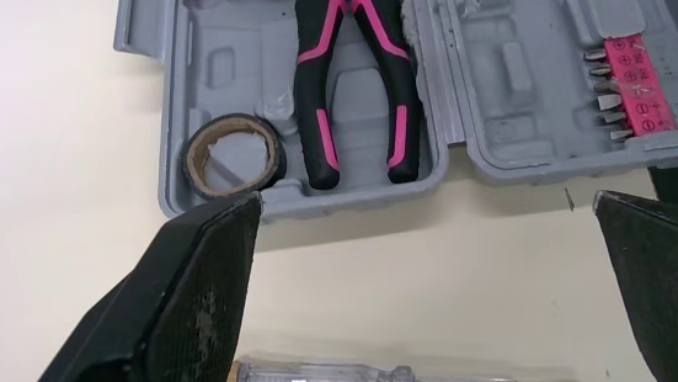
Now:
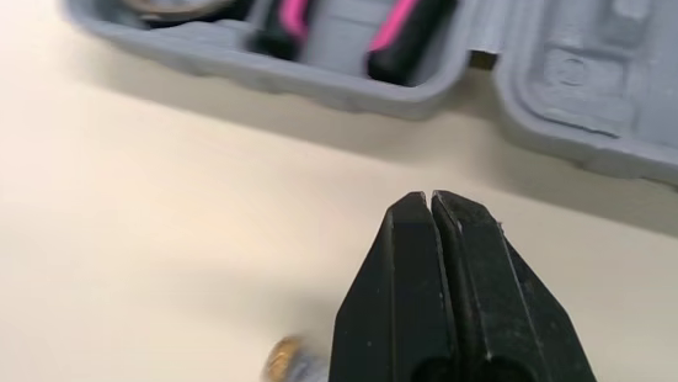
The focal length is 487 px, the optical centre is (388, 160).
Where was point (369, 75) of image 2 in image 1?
[391, 181]
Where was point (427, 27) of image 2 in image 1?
[415, 139]
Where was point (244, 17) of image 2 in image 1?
[285, 175]
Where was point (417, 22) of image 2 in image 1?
[408, 139]
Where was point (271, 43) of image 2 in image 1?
[320, 184]
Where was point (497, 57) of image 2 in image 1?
[465, 143]
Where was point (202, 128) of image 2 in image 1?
[287, 258]
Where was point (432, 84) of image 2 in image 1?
[435, 173]
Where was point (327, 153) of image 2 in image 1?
[380, 239]
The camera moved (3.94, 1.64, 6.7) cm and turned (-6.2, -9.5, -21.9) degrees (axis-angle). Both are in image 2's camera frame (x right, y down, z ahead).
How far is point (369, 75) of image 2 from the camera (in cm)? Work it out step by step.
Match in image 1: (391, 181)
Lens distortion: small
With the camera's turn undone = (391, 181) rotated by (6.2, 9.5, 21.9) degrees = (473, 144)
Parallax in x = 473 - 369 = 104 px
Pixels from centre = 473 - 388 = 85 px
Depth = (focal length * move right - pixels from centre * move ahead) / parallax = (487 * 3.94 - 85 * 6.7) / 104 = (1918.78 - 569.5) / 104 = 1349.28 / 104 = 13.0 cm
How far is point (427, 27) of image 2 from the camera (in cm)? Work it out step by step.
Match in image 1: (415, 139)
Lens distortion: small
With the camera's turn undone = (415, 139) rotated by (6.2, 9.5, 21.9) degrees = (513, 113)
Parallax in x = 513 - 427 = 86 px
Pixels from centre = 513 - 388 = 125 px
Depth = (focal length * move right - pixels from centre * move ahead) / parallax = (487 * 3.94 - 125 * 6.7) / 86 = (1918.78 - 837.5) / 86 = 1081.28 / 86 = 12.6 cm
